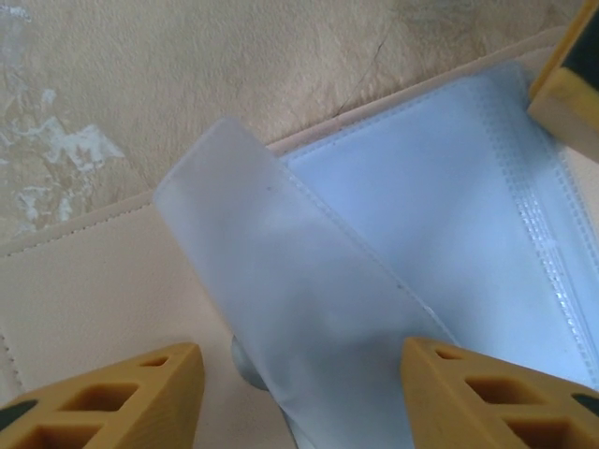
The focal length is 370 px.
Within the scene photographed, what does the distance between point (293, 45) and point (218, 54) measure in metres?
0.021

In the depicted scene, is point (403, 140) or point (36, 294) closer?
point (403, 140)

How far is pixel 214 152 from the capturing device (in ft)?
0.330

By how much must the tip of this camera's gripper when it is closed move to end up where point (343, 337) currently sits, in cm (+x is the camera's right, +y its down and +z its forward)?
(1.2, -0.4, 0.2)

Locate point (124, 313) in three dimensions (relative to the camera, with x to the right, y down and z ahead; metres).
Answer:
(-0.053, 0.028, 0.112)

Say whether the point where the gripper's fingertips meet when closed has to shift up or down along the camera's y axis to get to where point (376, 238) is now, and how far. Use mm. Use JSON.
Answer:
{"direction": "up", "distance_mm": 30}

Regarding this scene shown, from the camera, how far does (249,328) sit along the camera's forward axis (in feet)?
0.331

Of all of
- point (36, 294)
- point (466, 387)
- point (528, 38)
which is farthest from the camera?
point (36, 294)

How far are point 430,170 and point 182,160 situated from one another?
0.219ft

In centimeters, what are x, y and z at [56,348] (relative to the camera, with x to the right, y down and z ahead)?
(-7.7, 4.1, 11.6)

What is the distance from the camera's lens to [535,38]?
88 millimetres

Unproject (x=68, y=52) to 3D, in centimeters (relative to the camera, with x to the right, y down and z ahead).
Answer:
(-6.5, -4.9, 10.4)

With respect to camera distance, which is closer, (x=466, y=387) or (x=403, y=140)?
(x=466, y=387)

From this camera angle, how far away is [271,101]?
0.098 metres

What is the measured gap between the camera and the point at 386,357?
95 millimetres

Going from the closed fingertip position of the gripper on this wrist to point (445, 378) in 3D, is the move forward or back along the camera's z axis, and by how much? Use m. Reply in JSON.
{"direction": "back", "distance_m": 0.024}

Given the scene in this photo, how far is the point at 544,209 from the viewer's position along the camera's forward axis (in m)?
0.091

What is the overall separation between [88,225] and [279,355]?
69 millimetres

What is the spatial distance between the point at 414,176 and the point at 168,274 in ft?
0.245

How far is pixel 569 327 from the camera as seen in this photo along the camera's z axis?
9.4 centimetres

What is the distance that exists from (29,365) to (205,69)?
11.1 centimetres

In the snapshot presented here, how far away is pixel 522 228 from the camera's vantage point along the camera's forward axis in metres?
0.091

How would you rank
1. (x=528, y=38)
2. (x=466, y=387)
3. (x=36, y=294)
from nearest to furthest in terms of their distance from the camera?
(x=466, y=387) → (x=528, y=38) → (x=36, y=294)

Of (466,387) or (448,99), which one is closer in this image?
(466,387)

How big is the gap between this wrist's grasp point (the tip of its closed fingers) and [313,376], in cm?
0.9

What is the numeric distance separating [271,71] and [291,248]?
0.155ft

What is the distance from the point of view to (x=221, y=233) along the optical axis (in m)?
0.101
